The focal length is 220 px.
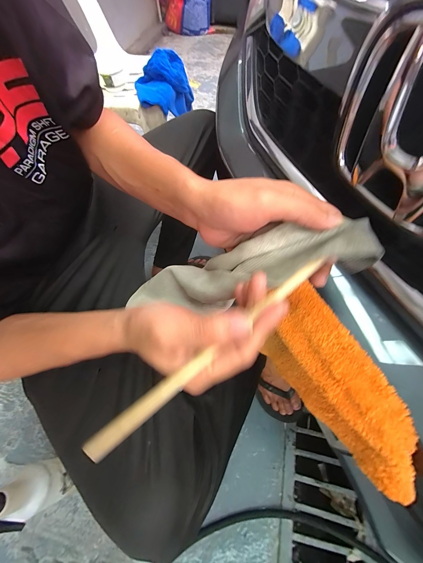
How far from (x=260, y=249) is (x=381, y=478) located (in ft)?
0.765

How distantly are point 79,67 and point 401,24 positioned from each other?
299mm

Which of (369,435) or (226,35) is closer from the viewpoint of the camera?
(369,435)

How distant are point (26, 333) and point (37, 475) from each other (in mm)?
369

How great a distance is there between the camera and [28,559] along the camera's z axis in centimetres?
48.4

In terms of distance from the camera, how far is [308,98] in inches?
11.02

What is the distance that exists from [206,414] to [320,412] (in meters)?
0.161

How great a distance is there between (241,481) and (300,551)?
16.5cm

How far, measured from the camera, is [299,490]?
1.800 feet

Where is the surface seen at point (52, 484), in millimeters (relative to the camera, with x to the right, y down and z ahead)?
(-307, 393, 431)

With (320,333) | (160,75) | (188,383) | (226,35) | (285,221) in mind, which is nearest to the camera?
(188,383)

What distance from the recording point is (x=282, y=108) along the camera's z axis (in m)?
0.338

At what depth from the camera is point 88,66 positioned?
25.5 cm

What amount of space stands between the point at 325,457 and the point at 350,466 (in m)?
0.251

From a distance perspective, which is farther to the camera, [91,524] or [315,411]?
[91,524]

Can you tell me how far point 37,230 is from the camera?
0.919 feet

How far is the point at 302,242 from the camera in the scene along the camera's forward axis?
7.53 inches

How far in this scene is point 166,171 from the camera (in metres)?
0.237

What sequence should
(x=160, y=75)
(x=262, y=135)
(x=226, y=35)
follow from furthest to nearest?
(x=226, y=35)
(x=160, y=75)
(x=262, y=135)

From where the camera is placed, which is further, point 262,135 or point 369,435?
point 262,135

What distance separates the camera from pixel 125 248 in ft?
1.379

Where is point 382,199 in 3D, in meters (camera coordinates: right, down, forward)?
(0.158, -0.076, 0.205)

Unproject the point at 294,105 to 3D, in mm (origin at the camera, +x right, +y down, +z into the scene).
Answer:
(116, -247, 312)
